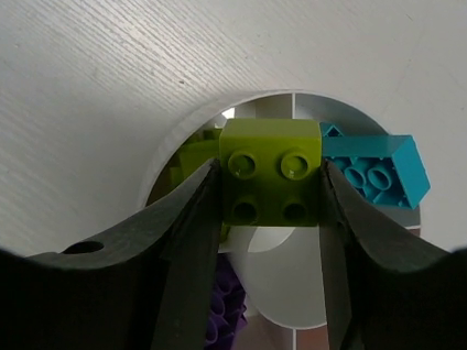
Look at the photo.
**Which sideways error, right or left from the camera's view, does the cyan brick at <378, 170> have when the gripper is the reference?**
right

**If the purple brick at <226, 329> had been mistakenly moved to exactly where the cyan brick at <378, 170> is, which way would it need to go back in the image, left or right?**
left

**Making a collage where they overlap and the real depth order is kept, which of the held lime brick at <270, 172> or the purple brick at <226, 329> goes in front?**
the held lime brick

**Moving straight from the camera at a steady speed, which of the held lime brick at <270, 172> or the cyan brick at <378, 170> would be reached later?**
the cyan brick

